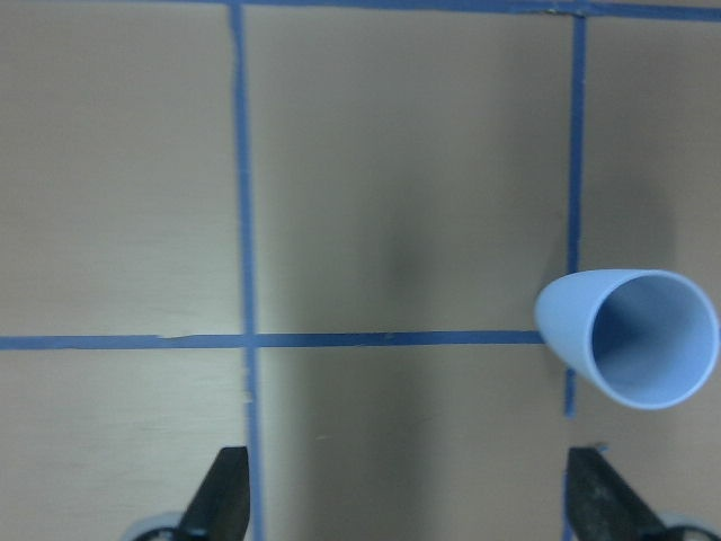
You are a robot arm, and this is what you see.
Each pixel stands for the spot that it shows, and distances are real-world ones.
What's the length of the vector from the point at <242, 369> to the point at <475, 35>? Tell me briefly.
Answer:
Roughly 293 millimetres.
Could you work out the distance between the point at <411, 216> and the point at <483, 411>? Tell me briefly.
Answer:
They're about 158 millimetres apart.
how far away is the point at <239, 435> from the point at <116, 35>
Tell me briefly.
Answer:
~295 millimetres
Depth to the point at <239, 435>, please. Tell me briefly.
Answer:
I'd estimate 388 millimetres.
